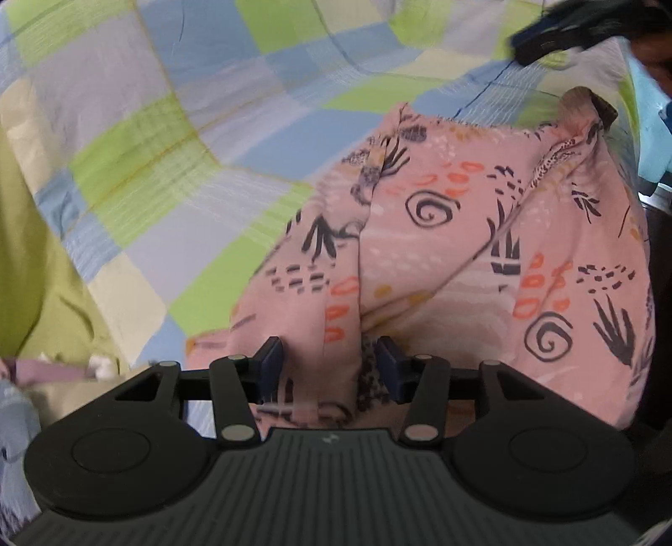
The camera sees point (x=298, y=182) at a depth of 33 centimetres.
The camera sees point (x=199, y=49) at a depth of 30 centimetres.
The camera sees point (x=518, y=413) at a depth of 6 centimetres.
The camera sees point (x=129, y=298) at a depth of 28 centimetres.
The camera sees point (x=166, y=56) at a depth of 27 centimetres.
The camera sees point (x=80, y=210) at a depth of 26 centimetres.
